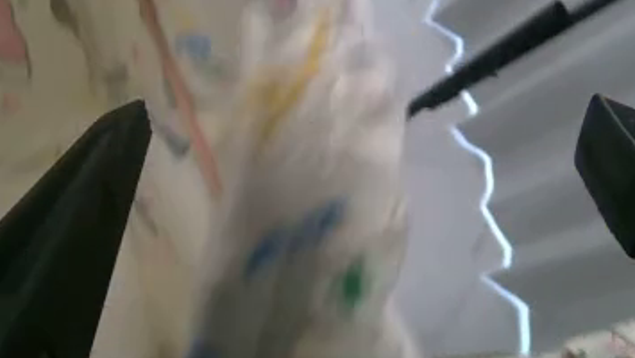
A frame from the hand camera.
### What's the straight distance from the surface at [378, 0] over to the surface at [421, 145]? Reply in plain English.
distance from the surface at [378, 0] to the surface at [421, 145] is roughly 1.4 ft

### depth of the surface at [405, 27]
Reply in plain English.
The range from the camera to the surface at [405, 27] is 5.2 ft.

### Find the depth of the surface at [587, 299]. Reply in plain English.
The distance from the camera to the surface at [587, 299] is 4.3 ft.

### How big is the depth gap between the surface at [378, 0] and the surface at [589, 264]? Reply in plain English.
Relative to the camera, the surface at [378, 0] is deeper than the surface at [589, 264] by 0.8 ft.

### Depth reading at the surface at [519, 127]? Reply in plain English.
In camera coordinates, the surface at [519, 127] has a depth of 4.8 ft.

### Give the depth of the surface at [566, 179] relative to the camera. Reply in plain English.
The distance from the camera to the surface at [566, 179] is 4.4 ft.

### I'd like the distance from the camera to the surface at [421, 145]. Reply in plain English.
From the viewpoint of this photo, the surface at [421, 145] is 4.9 ft away.

